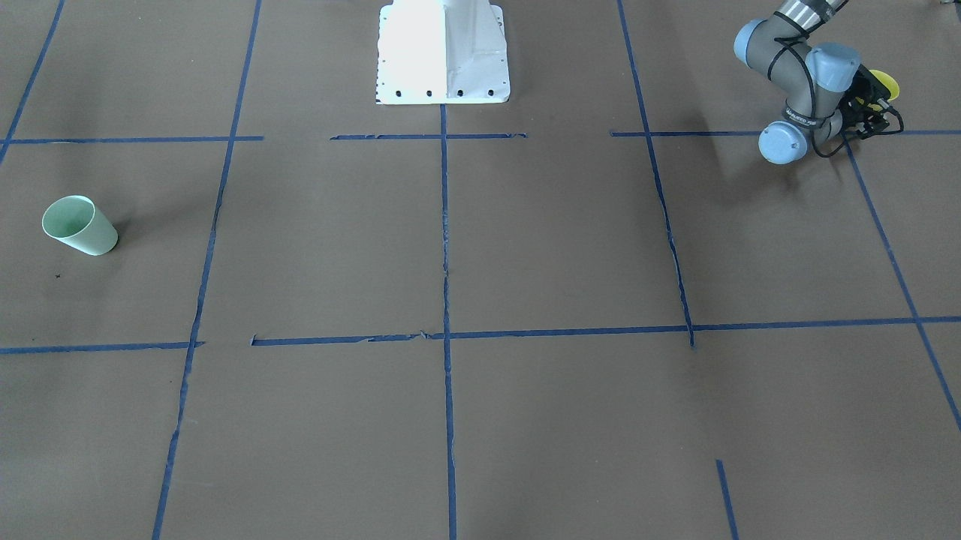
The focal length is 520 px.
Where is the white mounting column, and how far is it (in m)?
(430, 52), 0.997 m
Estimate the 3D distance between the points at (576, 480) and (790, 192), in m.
0.674
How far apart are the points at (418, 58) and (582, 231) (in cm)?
48.3
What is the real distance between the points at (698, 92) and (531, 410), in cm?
74.7
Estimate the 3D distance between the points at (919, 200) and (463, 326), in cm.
90.0
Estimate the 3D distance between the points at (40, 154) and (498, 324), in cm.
88.0
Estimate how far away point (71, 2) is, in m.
1.085
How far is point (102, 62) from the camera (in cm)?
103.2
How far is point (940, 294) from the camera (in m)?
0.908
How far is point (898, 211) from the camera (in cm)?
97.3
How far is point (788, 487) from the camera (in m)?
0.761
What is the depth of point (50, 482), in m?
0.726
